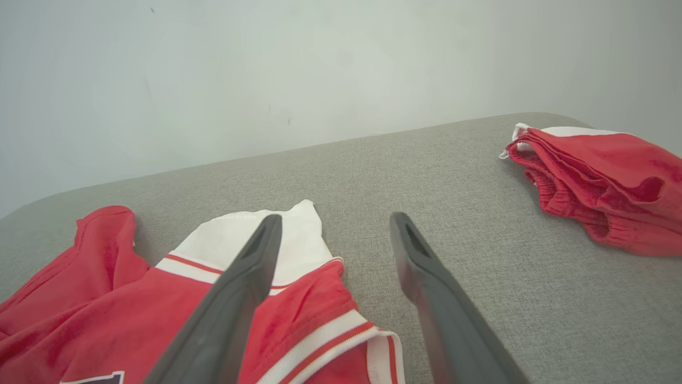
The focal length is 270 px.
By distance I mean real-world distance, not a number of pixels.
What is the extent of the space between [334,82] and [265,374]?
540 mm

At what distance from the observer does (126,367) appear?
0.152 meters

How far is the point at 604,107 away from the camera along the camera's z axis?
57.2 centimetres

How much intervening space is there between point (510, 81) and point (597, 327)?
54.3cm

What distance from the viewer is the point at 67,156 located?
0.652 meters

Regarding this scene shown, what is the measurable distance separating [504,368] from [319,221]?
0.653ft

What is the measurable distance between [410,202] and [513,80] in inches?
18.30

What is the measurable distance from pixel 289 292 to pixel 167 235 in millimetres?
204

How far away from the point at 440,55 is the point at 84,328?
2.063 feet

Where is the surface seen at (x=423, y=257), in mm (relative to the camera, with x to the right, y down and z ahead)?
(27, 21, 86)

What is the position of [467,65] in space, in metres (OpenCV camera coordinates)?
(0.251, -0.249, 0.544)

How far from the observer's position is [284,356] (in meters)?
0.130

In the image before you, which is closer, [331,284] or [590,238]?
[331,284]

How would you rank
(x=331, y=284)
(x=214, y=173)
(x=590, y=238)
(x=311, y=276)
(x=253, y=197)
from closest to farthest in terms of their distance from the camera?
(x=331, y=284), (x=311, y=276), (x=590, y=238), (x=253, y=197), (x=214, y=173)

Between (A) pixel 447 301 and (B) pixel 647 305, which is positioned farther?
(B) pixel 647 305

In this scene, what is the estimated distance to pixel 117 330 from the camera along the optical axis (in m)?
0.168

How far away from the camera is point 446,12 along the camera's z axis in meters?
0.502

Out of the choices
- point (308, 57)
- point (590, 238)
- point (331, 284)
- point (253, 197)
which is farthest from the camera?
point (308, 57)

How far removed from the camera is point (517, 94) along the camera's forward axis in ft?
1.862

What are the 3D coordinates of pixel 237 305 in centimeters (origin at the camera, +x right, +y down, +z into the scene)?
(-2.7, 2.9, 6.9)

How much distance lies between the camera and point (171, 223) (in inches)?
12.26

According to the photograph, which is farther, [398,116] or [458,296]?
[398,116]

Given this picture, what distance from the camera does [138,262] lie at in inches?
8.84
